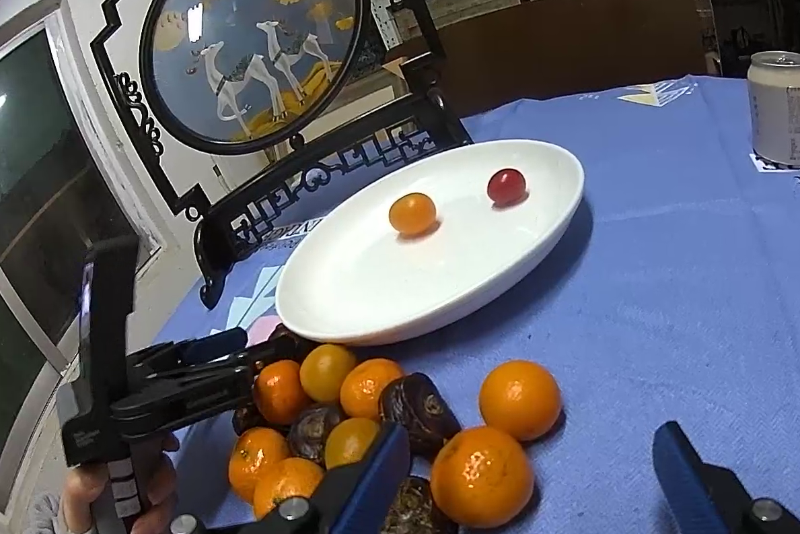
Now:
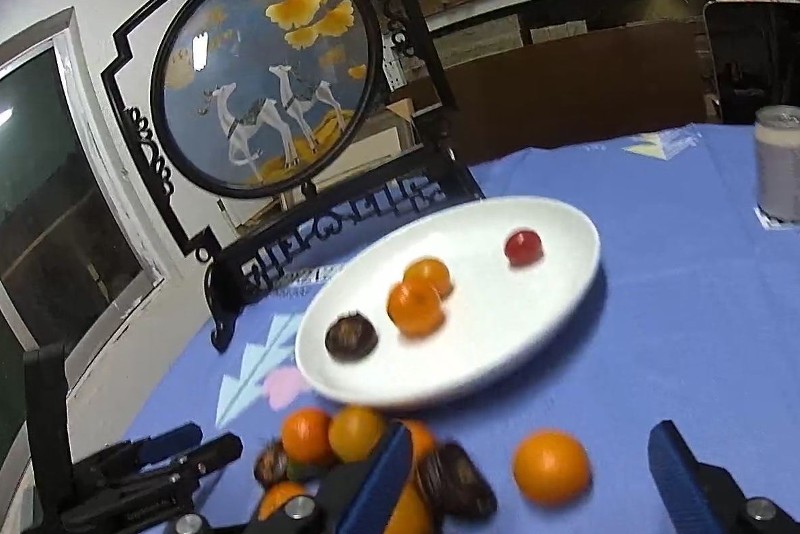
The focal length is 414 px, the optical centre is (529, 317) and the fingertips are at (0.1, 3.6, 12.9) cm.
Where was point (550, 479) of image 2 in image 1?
[518, 409]
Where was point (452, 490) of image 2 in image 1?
[418, 426]
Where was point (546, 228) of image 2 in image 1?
[530, 167]
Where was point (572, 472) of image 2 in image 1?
[542, 403]
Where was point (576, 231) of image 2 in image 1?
[561, 169]
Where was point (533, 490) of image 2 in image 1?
[499, 422]
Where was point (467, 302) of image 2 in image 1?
[448, 239]
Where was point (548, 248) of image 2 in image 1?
[531, 186]
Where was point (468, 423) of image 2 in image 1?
[440, 356]
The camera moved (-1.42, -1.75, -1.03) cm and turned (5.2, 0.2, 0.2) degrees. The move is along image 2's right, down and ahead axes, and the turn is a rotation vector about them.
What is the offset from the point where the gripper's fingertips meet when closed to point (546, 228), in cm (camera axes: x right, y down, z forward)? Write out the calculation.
In image 1: (530, 167)
Lens distortion: too large to triangulate
Depth by eye ≈ 35.8 cm
Right of the camera ≈ 1.5 cm
Down from the camera ≈ -7.9 cm
Offset = (right, down, depth) - fingertips = (1.5, -7.9, 35.8) - (0.1, 3.6, 12.9) = (1.4, -11.5, 22.9) cm
If I closed now, would that point be between the fingertips? no
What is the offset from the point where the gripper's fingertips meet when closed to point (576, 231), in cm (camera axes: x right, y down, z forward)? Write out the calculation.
In image 1: (561, 169)
Lens distortion: too large to triangulate
Depth by eye ≈ 32.3 cm
Right of the camera ≈ 3.8 cm
Down from the camera ≈ -6.9 cm
Offset = (right, down, depth) - fingertips = (3.8, -6.9, 32.3) - (0.1, 3.6, 12.9) = (3.7, -10.5, 19.4) cm
If I closed now, would that point be between the fingertips? no
